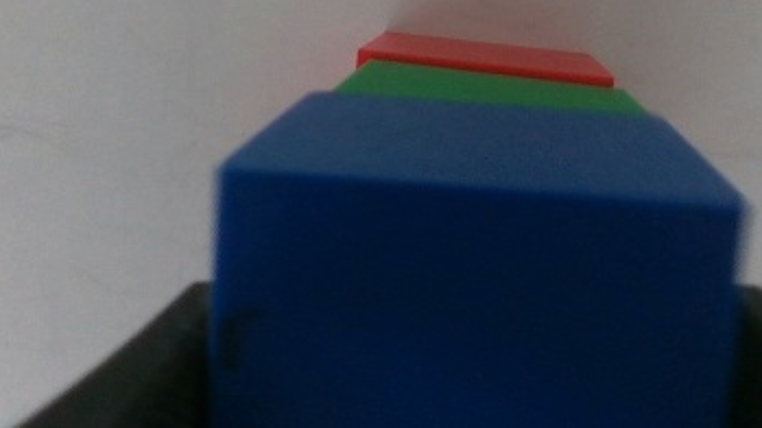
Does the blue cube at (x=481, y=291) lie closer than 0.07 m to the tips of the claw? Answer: Yes
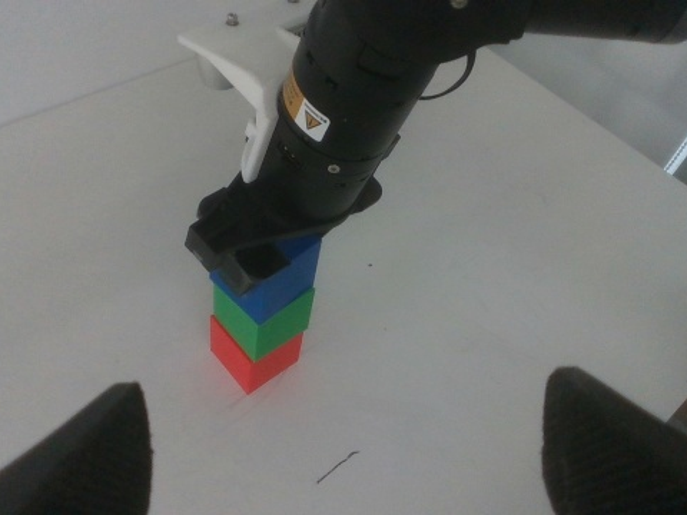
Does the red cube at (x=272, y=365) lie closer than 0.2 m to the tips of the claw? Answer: No
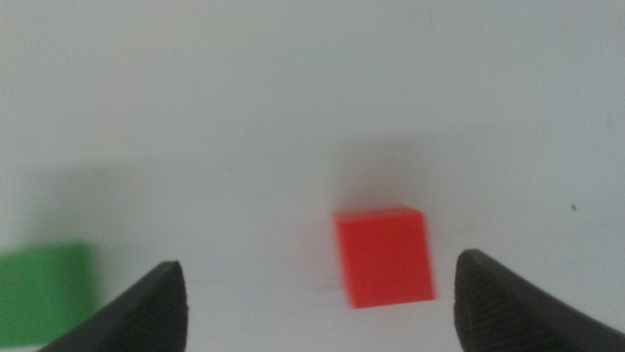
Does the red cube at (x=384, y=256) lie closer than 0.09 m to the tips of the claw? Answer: No
